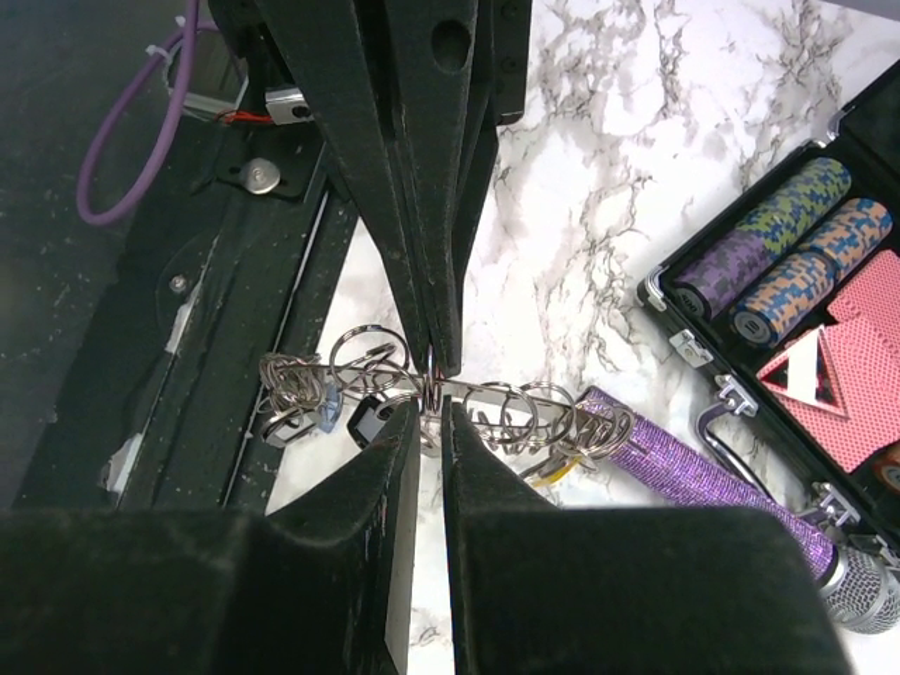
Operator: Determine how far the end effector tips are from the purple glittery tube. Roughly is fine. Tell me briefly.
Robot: The distance separating the purple glittery tube from the fingertips is 26 cm.
